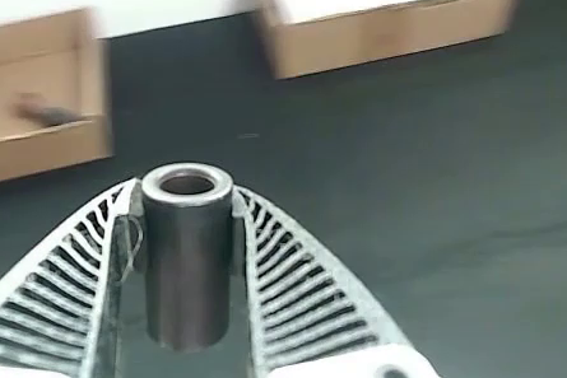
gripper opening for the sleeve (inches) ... 0.8
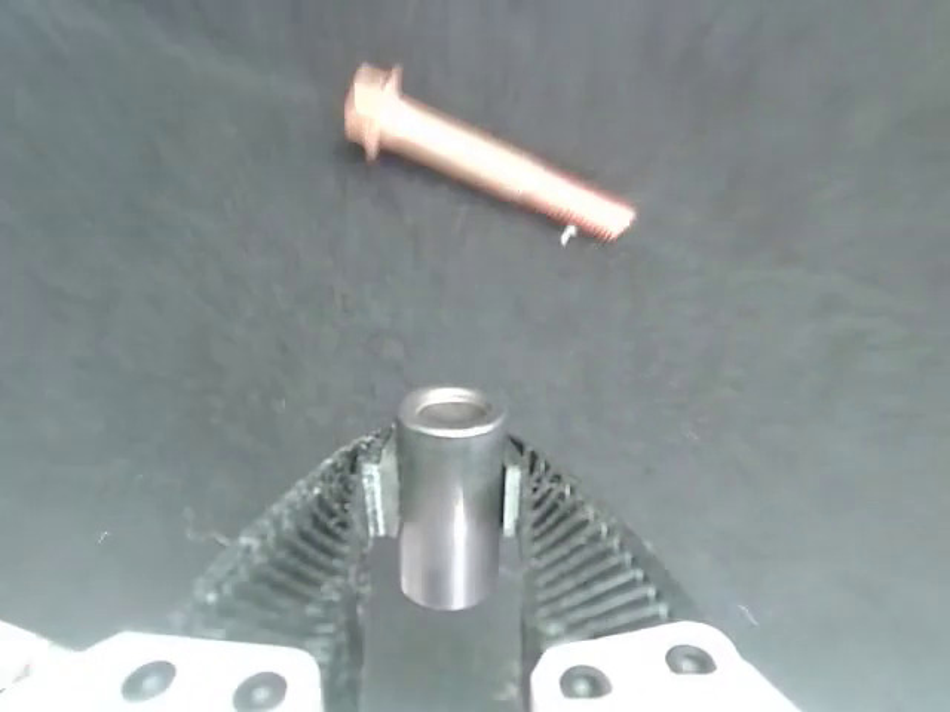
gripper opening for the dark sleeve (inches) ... 0.8
